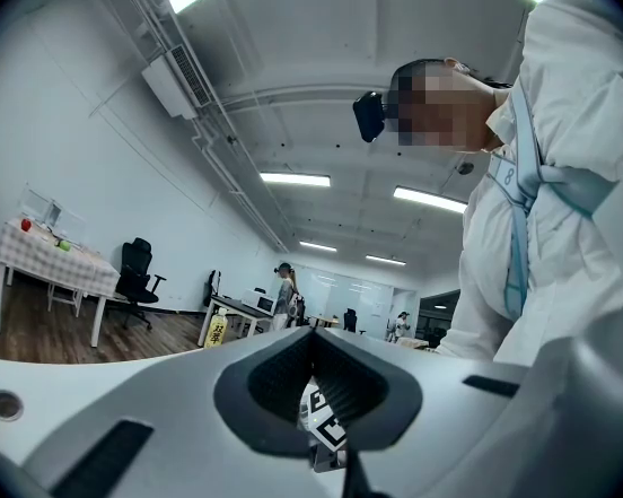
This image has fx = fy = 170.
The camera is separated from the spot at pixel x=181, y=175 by 235 centimetres.
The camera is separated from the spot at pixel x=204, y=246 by 322 centimetres.
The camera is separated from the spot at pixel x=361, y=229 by 529 centimetres.
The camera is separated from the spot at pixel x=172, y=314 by 259 centimetres.
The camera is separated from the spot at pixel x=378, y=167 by 281 centimetres.
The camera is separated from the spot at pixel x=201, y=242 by 312 centimetres.
